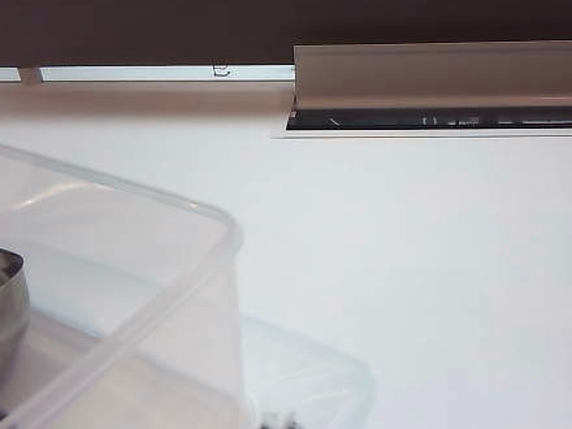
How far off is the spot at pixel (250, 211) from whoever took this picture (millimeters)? Around 440 millimeters.
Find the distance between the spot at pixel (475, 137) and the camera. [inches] I'd say 20.4 inches.
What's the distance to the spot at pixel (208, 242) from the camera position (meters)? The camera is 0.375 meters from the spot at pixel (208, 242).
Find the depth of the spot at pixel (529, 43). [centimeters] That's 57.3 centimeters.
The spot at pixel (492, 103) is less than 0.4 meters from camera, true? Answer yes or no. no
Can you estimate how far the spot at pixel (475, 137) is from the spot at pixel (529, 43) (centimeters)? I'd say 13.6 centimeters.
